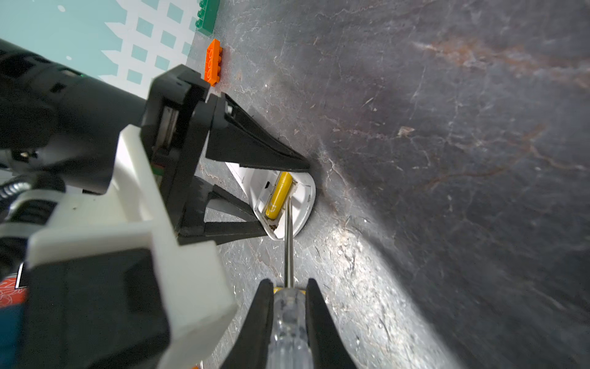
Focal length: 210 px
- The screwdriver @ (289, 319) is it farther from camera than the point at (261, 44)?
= Nope
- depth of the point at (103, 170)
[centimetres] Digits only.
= 10.5
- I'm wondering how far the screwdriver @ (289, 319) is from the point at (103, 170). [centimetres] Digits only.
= 11.2
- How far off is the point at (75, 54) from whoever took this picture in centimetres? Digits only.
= 47.2
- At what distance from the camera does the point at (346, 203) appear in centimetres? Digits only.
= 13.5
